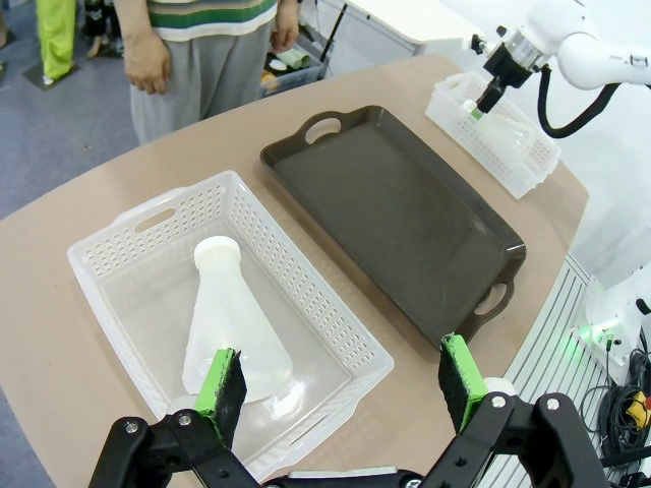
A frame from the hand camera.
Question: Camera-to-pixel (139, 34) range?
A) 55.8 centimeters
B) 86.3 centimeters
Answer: A

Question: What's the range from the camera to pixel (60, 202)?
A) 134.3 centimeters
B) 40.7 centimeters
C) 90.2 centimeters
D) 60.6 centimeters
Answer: B

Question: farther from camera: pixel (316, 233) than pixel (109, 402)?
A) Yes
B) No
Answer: A

